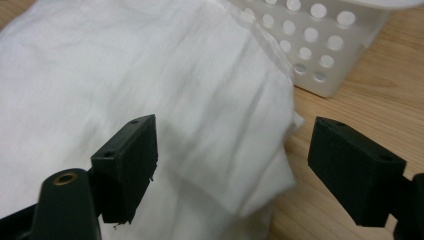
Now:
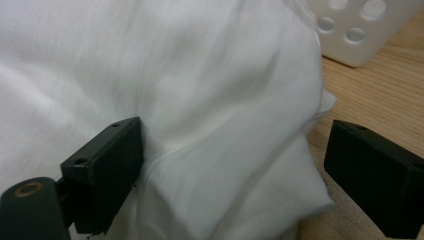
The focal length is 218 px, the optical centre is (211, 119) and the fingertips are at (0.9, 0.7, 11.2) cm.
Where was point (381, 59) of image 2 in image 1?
[346, 92]
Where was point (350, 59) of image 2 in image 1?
[321, 92]
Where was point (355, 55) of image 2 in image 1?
[324, 89]
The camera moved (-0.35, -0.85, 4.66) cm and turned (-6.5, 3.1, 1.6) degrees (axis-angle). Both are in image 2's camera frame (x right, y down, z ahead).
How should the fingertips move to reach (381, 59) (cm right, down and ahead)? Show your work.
Same point in image 1: (346, 92)
Lens distortion: small
Without the rotation = (346, 92) rotated by (6.5, -3.1, -1.6) degrees = (332, 64)
Parallax in x = 332 - 381 = -49 px
Pixels from centre = 332 - 211 = 121 px
Depth = (focal length * move right - pixels from centre * move ahead) / parallax = (218 * (-0.35) - 121 * 4.66) / (-49) = (-76.3 - 563.86) / (-49) = -640.16 / (-49) = 13.1 cm
Right of the camera = (x - centre x) * depth / focal length = (381 - 211) * 13.1 / 218 = 10.2 cm
Down from the camera = (y - centre y) * depth / focal length = (59 - 119) * 13.1 / 218 = -3.6 cm
From the fingertips = (right, down, depth) - fingertips = (10.2, -3.6, 13.1) - (0.9, 0.7, 11.2) = (9.3, -4.3, 1.9) cm
If I closed now, would that point be between the fingertips? no
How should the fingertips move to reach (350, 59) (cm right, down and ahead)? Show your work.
Same point in image 1: (321, 92)
Lens distortion: small
Without the rotation = (321, 92) rotated by (6.5, -3.1, -1.6) degrees = (308, 65)
Parallax in x = 308 - 350 = -42 px
Pixels from centre = 308 - 211 = 97 px
Depth = (focal length * move right - pixels from centre * move ahead) / parallax = (218 * (-0.35) - 97 * 4.66) / (-42) = (-76.3 - 452.02) / (-42) = -528.32 / (-42) = 12.6 cm
Right of the camera = (x - centre x) * depth / focal length = (350 - 211) * 12.6 / 218 = 8.0 cm
Down from the camera = (y - centre y) * depth / focal length = (59 - 119) * 12.6 / 218 = -3.5 cm
From the fingertips = (right, down, depth) - fingertips = (8.0, -3.5, 12.6) - (0.9, 0.7, 11.2) = (7.1, -4.2, 1.4) cm
If I closed now, would that point be between the fingertips? no
